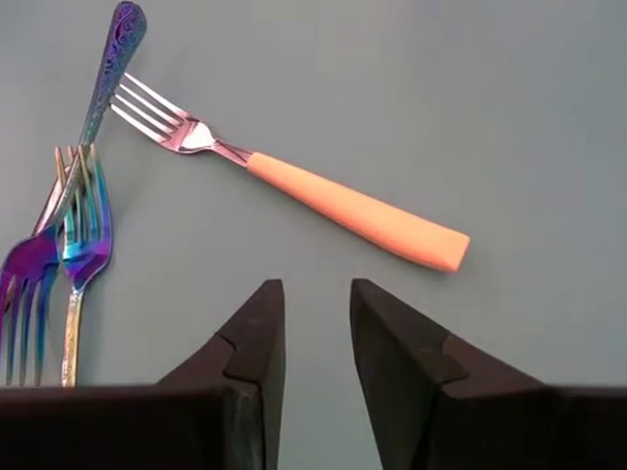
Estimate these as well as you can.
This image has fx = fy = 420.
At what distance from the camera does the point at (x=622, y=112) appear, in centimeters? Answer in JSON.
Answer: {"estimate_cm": 23.4}
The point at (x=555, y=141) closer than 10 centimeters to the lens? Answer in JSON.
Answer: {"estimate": false}
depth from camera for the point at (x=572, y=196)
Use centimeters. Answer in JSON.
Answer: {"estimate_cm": 21.5}
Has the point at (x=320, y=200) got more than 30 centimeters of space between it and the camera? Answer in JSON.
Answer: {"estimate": false}
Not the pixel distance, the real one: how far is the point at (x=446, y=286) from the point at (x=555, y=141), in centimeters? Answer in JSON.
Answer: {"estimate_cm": 10.0}
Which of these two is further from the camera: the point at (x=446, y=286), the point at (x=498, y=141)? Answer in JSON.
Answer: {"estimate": "point at (x=498, y=141)"}
